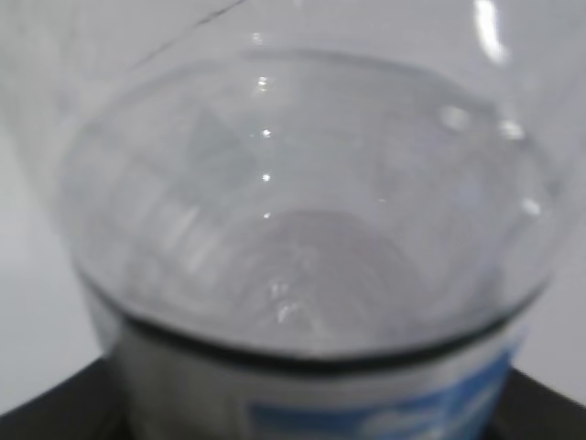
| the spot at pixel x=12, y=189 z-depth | 39.2 centimeters |
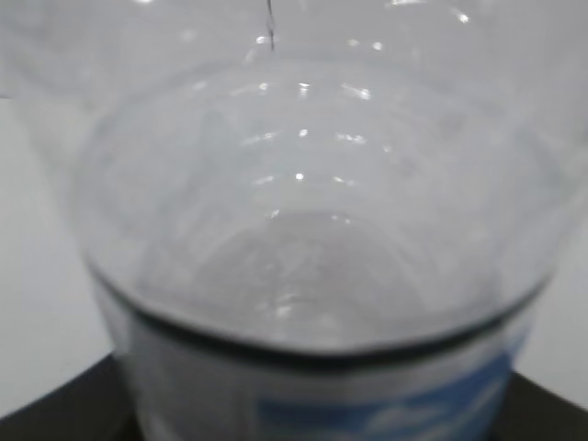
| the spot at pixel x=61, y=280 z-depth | 31.1 centimeters |
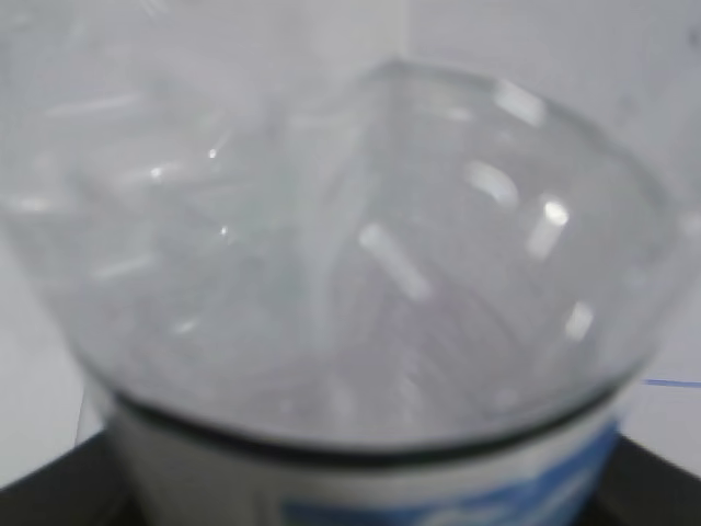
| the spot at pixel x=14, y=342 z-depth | 41.5 centimeters |
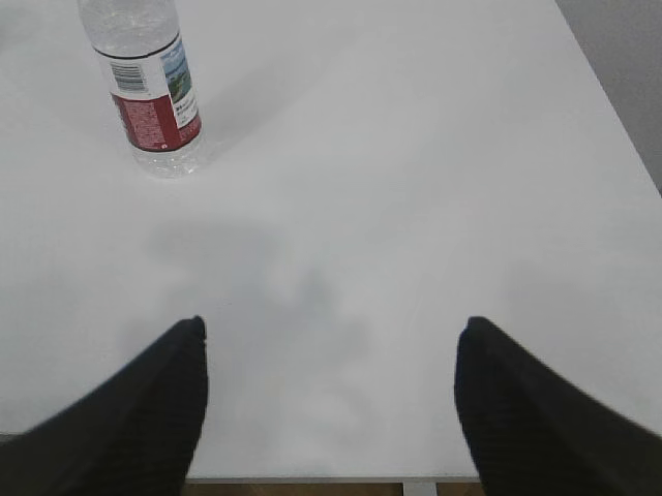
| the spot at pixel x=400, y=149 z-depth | 48.2 centimeters |
